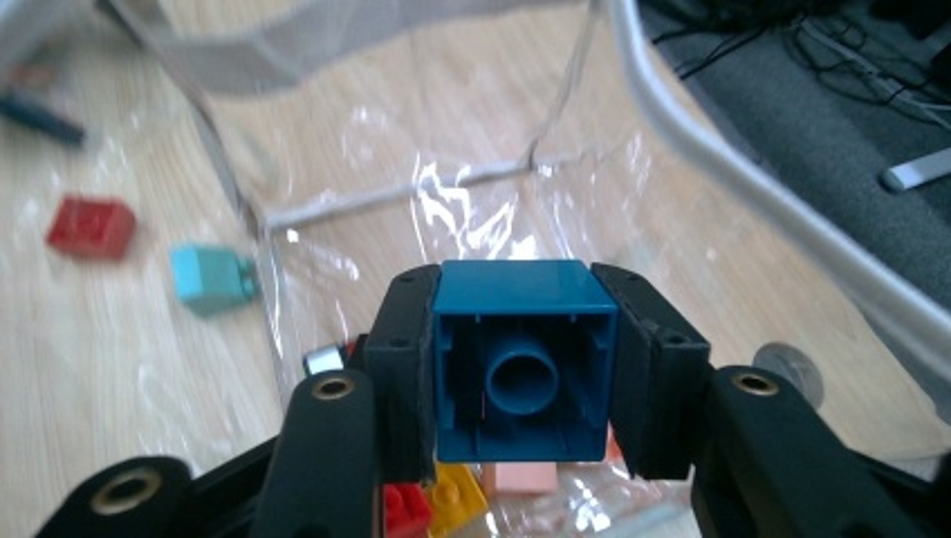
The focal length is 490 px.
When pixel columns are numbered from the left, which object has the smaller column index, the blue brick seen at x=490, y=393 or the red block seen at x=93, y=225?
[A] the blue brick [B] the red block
B
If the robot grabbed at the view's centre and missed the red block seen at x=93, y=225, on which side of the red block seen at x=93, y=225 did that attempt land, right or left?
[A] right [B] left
A
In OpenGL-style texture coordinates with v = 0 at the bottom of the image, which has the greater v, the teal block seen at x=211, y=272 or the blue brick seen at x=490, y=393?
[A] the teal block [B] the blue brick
A
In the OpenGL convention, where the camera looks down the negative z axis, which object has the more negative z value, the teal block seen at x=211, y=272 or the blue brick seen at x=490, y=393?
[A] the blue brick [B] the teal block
B
